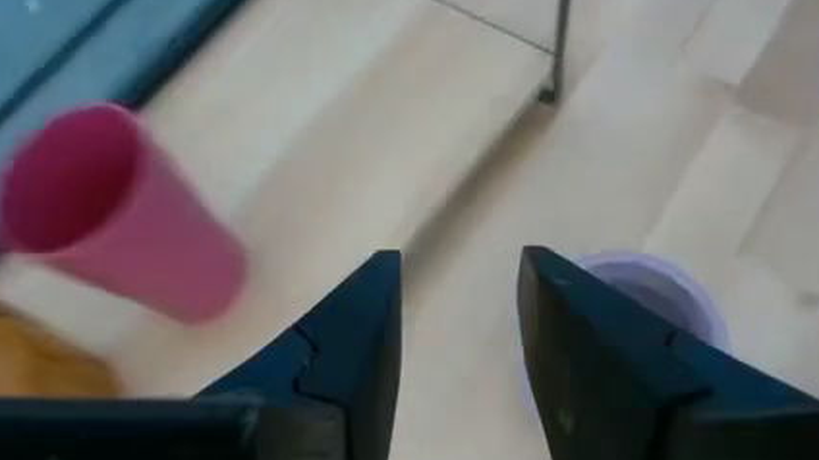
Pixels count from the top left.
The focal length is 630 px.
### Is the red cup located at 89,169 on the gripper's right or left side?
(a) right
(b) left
b

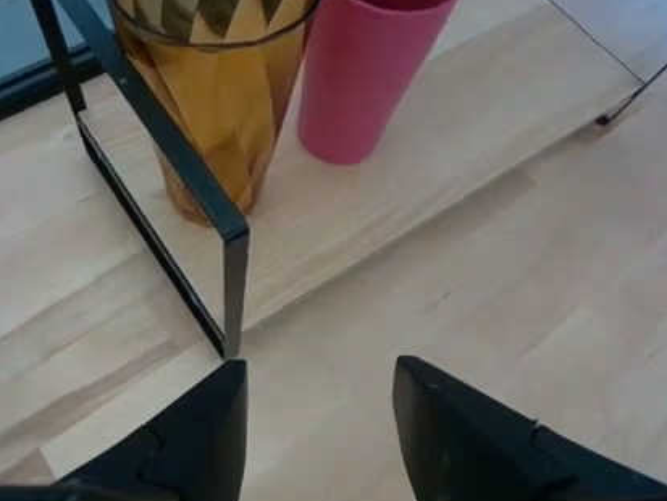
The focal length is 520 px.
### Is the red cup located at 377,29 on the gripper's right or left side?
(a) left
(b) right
b

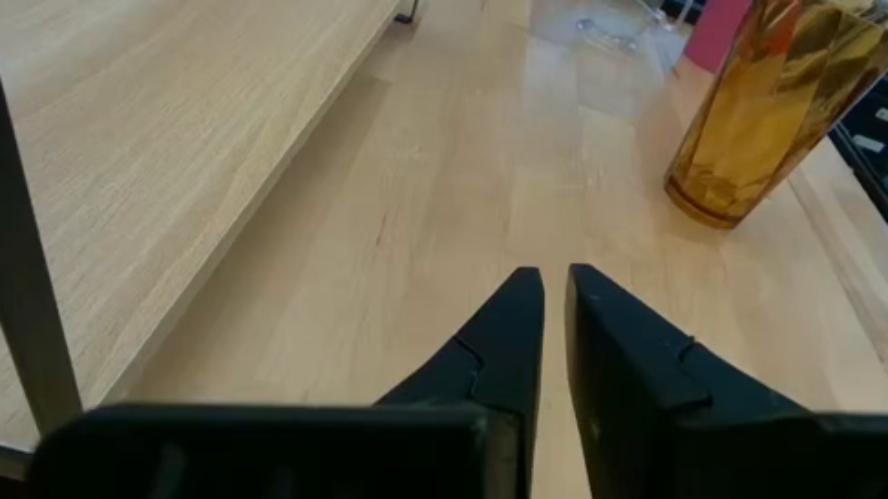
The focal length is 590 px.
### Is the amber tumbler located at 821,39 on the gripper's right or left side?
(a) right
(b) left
a

